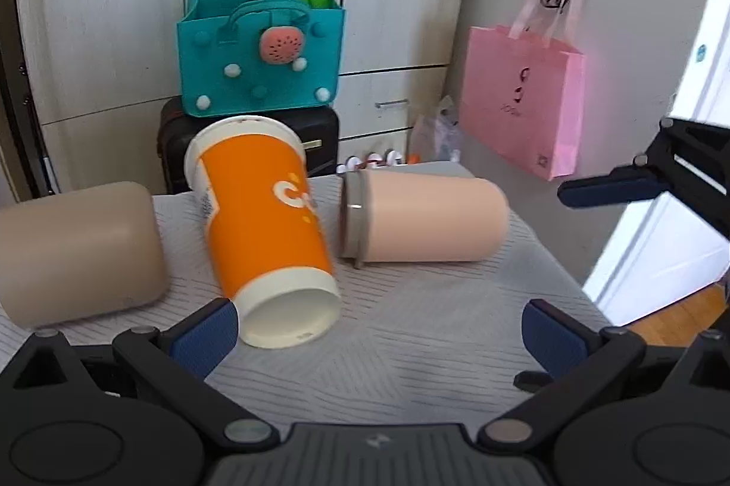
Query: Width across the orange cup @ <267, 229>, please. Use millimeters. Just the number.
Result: 67
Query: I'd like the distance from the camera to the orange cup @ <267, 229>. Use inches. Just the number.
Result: 9.1
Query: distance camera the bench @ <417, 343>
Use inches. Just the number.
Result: 10.1
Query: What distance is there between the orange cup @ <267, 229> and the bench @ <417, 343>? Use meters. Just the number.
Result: 0.112
